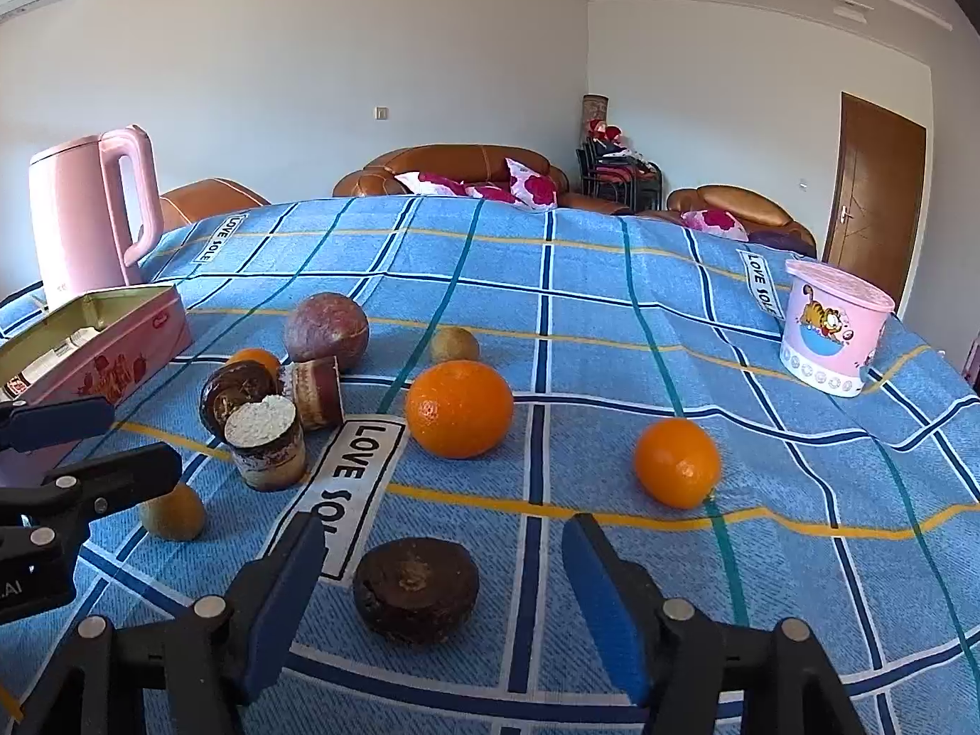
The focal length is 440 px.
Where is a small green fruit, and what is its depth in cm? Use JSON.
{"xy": [454, 345], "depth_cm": 24.5}
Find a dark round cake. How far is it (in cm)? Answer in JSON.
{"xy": [415, 588], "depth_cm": 11.2}
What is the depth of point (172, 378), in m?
0.254
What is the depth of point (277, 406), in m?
0.176
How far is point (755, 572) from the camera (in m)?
0.126
